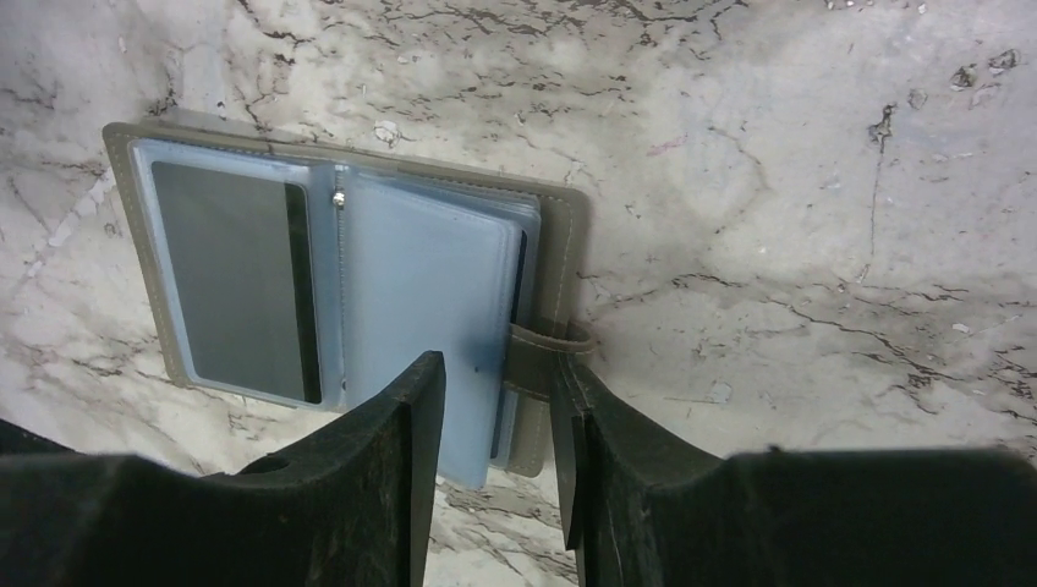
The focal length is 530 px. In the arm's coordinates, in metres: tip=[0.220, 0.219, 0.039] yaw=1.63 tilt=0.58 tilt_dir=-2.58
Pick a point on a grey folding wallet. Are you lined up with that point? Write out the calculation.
Grey folding wallet: at (336, 259)
Where the gripper would land: (506, 350)
Offset right in the picture ≈ -0.062 m
Offset up in the picture ≈ 0.019 m
Picture right, in the arm's axes = (cos(yaw), sin(yaw)) = (cos(1.63), sin(1.63)) = (-0.059, 0.998)
Picture up, in the arm's axes = (-sin(yaw), cos(yaw)) = (-0.998, -0.059)
Move = offset right × picture right + offset up × picture up = -0.062 × (-0.059, 0.998) + 0.019 × (-0.998, -0.059) = (-0.015, -0.063) m
New position = tip + move = (0.220, 0.219) + (-0.015, -0.063) = (0.205, 0.156) m
Distance to move = √((-0.015)² + (-0.063)²) = 0.065 m
Lined up (within 0.02 m)? 0.065 ≥ 0.02, so no
